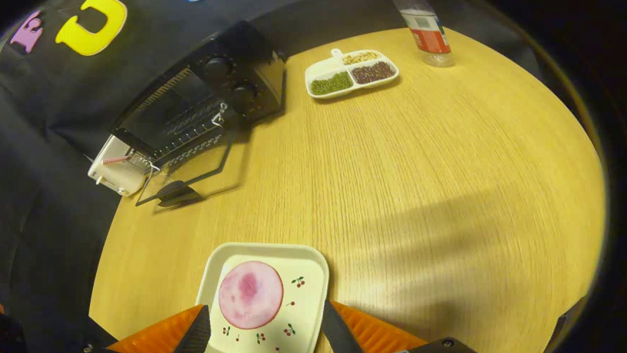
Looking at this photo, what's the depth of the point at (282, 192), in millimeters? 268 millimeters.
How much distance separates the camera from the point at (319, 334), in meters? 0.142 meters.
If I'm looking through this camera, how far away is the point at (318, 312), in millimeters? 154 millimeters.
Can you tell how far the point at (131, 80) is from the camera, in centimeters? 51.5 centimeters.
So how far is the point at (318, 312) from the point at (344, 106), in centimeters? 29.5 centimeters.
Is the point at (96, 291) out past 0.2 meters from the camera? Yes.
